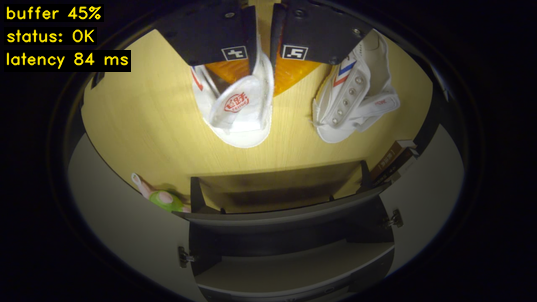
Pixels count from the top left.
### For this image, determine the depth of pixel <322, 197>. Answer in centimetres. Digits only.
47.5

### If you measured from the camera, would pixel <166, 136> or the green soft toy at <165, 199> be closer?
pixel <166, 136>

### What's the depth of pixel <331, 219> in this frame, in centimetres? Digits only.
34.2

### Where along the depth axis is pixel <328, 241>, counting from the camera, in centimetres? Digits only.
34.2

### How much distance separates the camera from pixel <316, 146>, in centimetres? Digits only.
25.1

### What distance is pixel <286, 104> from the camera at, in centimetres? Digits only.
18.0

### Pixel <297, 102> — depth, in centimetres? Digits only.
17.9

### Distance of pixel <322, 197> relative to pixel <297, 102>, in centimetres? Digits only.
45.6

